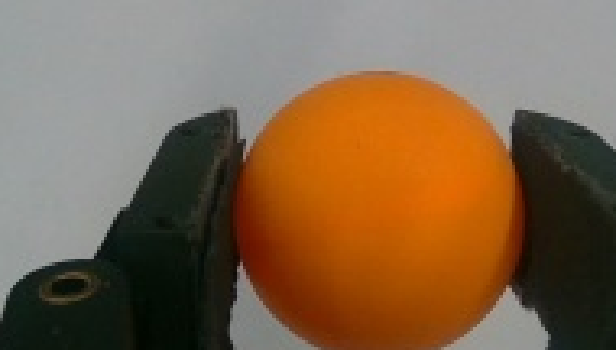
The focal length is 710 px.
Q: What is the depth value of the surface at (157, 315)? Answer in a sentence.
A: The depth is 74 mm.
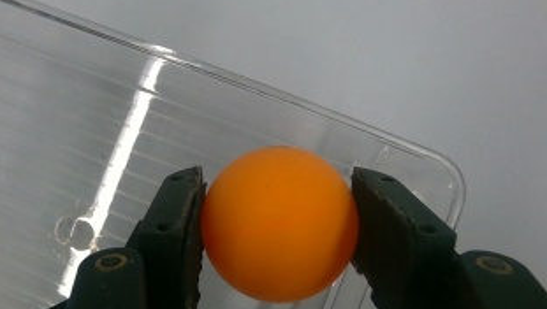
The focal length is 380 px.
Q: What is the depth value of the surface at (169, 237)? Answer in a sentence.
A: The depth is 67 mm.
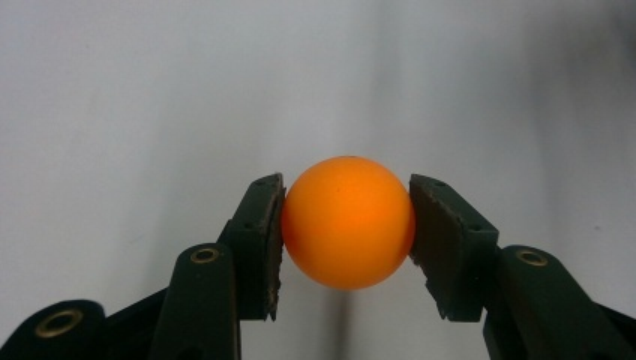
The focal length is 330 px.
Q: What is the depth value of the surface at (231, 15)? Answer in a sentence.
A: The depth is 212 mm.
